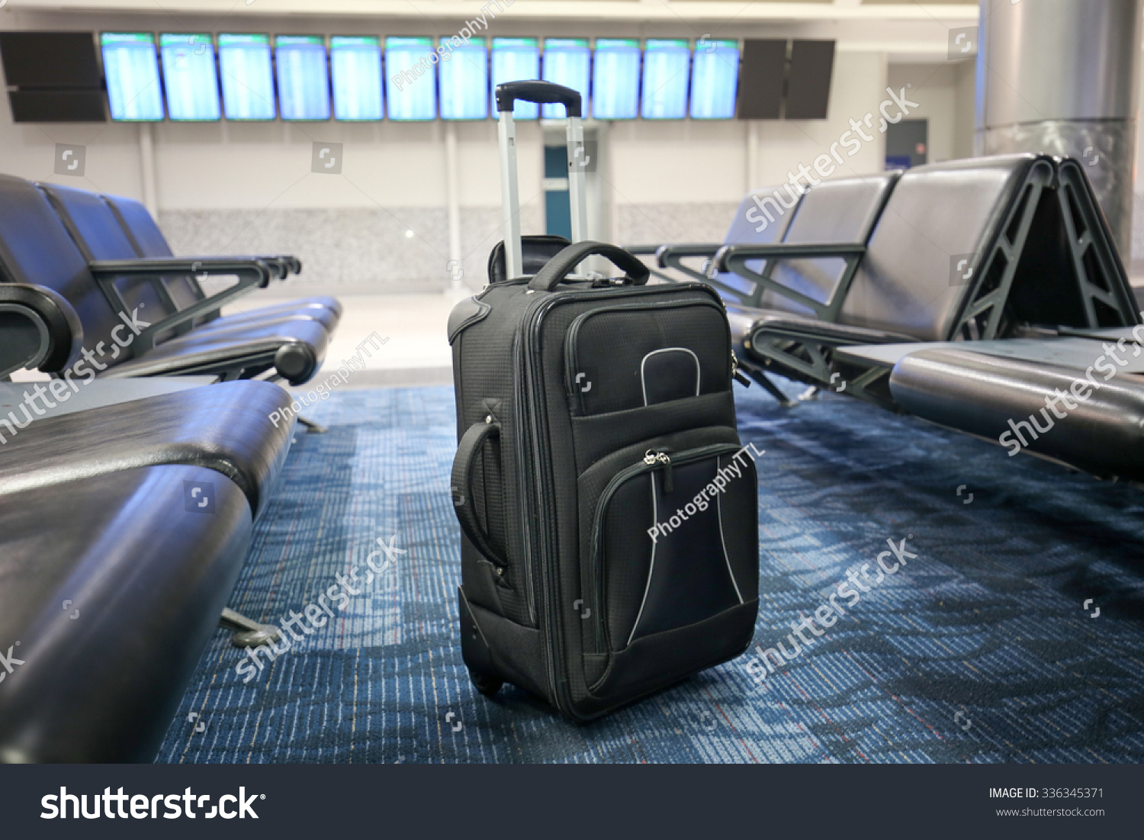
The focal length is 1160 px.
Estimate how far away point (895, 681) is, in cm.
181.8
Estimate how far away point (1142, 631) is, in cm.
191.3
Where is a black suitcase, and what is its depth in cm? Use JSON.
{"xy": [595, 471], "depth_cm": 166.6}
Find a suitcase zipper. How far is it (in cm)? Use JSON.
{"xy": [539, 482], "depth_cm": 166.2}
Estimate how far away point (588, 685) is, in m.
1.687
